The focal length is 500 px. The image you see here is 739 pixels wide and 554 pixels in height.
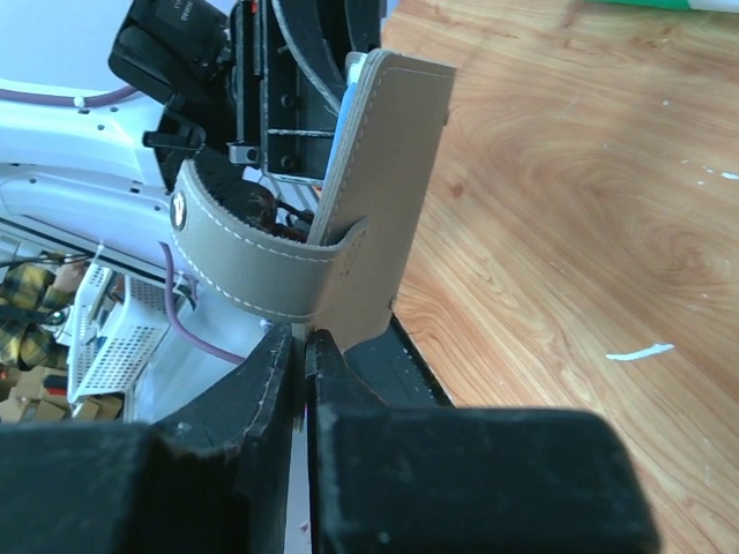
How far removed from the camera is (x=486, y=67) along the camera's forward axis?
1.550 feet

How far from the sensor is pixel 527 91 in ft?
1.388

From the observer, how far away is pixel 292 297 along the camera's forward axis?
13.1cm

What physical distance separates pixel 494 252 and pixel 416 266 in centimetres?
8.2

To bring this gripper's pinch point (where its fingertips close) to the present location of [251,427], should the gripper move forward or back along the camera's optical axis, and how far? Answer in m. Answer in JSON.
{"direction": "back", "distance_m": 0.077}

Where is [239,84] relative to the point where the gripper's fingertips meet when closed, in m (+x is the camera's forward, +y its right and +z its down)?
(0.103, -0.047, -0.117)

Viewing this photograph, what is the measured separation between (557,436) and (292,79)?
23.7cm

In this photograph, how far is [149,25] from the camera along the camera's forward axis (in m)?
0.273

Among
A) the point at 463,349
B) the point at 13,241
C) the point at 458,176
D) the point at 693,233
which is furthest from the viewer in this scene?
the point at 13,241

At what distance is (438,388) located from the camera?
1.243 feet

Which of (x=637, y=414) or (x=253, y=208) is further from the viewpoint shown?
(x=253, y=208)

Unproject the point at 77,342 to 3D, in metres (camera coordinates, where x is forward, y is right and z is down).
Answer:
(0.923, -0.575, 0.129)

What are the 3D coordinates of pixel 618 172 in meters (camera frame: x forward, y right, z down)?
(0.333, 0.159, -0.067)

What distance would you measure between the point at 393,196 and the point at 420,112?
0.083 feet

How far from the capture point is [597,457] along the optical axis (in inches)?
1.36

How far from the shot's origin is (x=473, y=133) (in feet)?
1.488

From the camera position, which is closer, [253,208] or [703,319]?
[703,319]

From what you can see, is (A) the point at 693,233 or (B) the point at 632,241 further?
(B) the point at 632,241

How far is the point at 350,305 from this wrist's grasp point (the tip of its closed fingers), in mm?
17

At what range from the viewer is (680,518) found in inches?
9.60

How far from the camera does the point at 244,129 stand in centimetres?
25.4

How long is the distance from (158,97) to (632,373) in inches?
12.97

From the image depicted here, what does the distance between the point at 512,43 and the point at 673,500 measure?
1.251ft

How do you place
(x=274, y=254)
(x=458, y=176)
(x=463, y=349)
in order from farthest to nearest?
1. (x=458, y=176)
2. (x=463, y=349)
3. (x=274, y=254)

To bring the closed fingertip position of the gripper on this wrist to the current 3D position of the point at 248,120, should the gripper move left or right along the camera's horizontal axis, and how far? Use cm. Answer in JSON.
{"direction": "left", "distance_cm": 4.3}

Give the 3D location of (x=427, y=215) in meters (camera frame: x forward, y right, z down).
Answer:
(0.460, 0.052, -0.056)

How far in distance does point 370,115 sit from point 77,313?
1.103 m
